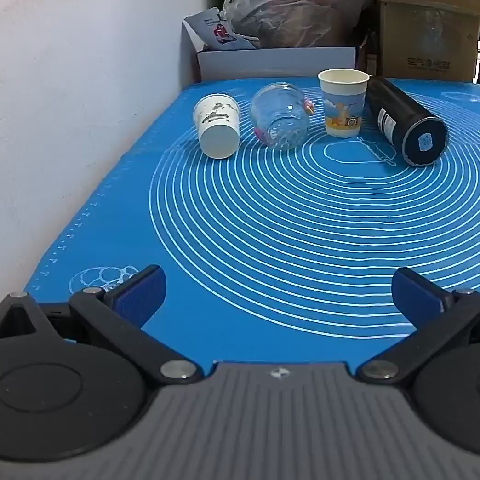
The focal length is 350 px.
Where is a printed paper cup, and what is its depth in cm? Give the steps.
Position in the image: (343, 103)
Edges: (323, 103), (364, 103)
Size in pixels = 364 - 323 = 41 px
Physical size ≈ 5.5 cm
Distance = focal length × physical size / size in pixels = 350 × 5.5 / 41 = 47.0 cm
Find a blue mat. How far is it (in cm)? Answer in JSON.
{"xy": [326, 237], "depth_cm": 31.1}
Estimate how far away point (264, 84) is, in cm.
68.7
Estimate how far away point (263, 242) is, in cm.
31.2
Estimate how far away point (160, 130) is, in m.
0.534
